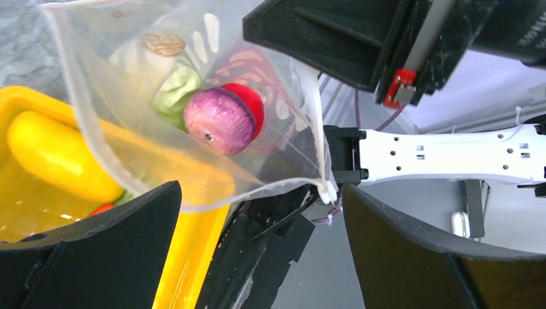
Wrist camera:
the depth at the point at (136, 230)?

101 millimeters.

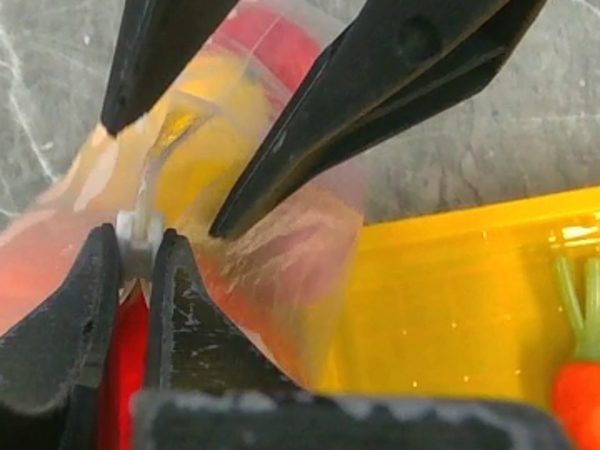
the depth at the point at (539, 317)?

397 millimeters.

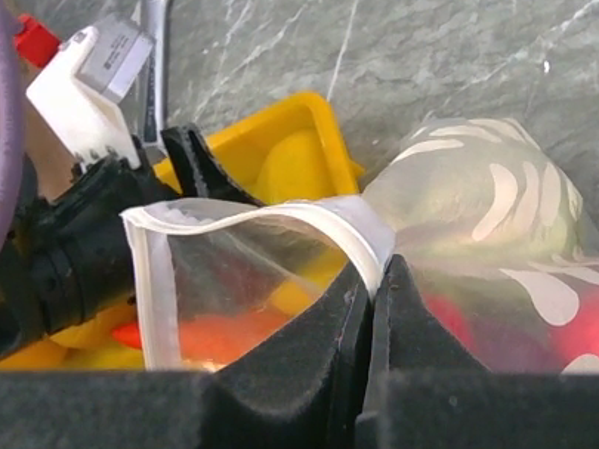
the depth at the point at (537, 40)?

414 millimeters.

